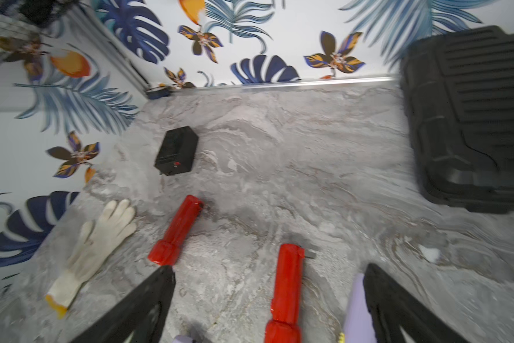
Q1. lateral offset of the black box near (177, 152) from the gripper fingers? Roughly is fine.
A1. Around 213 mm left.

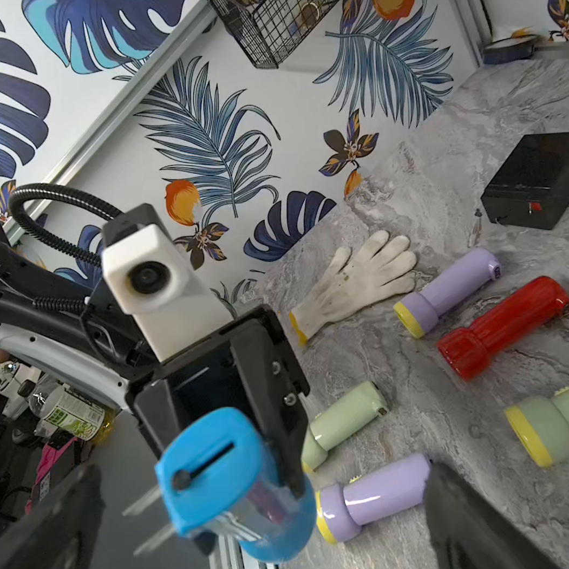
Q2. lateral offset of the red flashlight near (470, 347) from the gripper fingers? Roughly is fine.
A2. Around 201 mm right.

